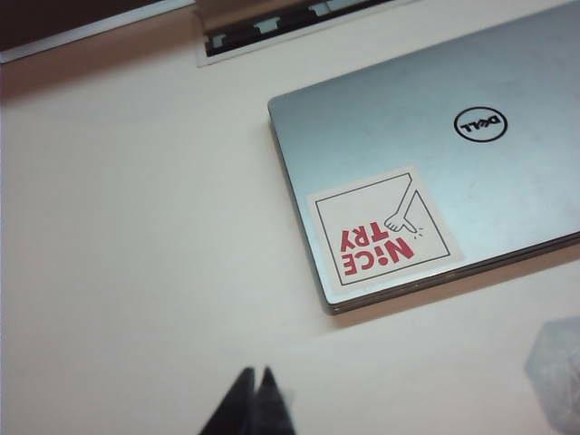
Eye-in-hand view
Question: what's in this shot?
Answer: A closed silver Dell laptop with a red-lettered "Nice Try" sticker lies on a pale surface, with a dark gripper tip at the bottom edge, a translucent object at the right and part of a metal-and-black fitting at the top.

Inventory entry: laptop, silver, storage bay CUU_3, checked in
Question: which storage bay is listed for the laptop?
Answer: The laptop is listed in storage bay CUU_3.

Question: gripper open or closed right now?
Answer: It looks closed, though only a dark pointed tip shows at the bottom edge.

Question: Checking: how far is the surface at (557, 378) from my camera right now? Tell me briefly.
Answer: About 24.2cm from the camera.

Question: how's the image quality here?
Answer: It's evenly lit and clear enough to read the lettering, but a bit soft and grainy.

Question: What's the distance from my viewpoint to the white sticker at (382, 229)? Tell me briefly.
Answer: Maybe 29.7cm.

